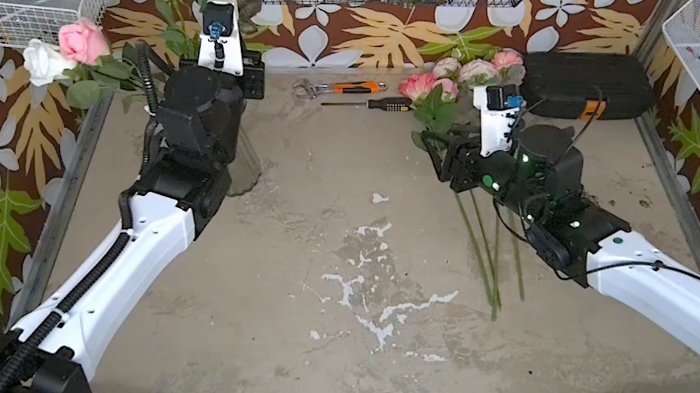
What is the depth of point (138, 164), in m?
1.076
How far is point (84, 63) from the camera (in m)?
0.668
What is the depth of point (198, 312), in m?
0.901
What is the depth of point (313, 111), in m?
1.171
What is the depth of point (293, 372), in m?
0.836
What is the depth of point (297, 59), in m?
1.241
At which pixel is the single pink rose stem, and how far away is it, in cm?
(447, 70), 117.4 cm
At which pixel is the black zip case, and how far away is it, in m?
(545, 78), 1.142 m
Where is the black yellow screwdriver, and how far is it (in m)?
(403, 104), 1.143 m
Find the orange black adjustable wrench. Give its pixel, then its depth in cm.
(307, 88), 118.2 cm
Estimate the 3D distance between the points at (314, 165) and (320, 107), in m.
0.152
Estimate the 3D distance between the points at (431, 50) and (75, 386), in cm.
98.9
